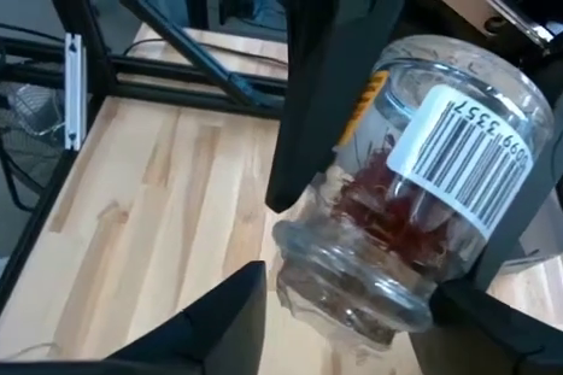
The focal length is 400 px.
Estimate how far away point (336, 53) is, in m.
0.079
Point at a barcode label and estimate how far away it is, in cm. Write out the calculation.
Pixel: (461, 154)
Edge pixels: (436, 195), (495, 113)
Size in the image = sqrt((495 - 436)^2 + (195 - 113)^2) = 101 px
Physical size ≈ 1.9 cm
Distance from the camera = focal length * physical size / size in the image = 400 * 1.9 / 101 = 7.5 cm
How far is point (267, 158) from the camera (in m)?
0.588
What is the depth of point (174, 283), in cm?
47.6
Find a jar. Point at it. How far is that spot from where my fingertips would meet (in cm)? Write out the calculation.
Where the fingertips would meet: pixel (343, 282), depth ≈ 10.9 cm
Jar: pixel (450, 130), depth ≈ 7.1 cm
Ahead = object depth - fingertip depth = 7.1 - 10.9 = -3.8 cm
Right of the fingertips ≈ 1.6 cm
Down from the fingertips ≈ -3.4 cm
Distance = sqrt(ahead^2 + right^2 + down^2) = sqrt((-3.8)^2 + 1.6^2 + (-3.4)^2) = 5.3 cm
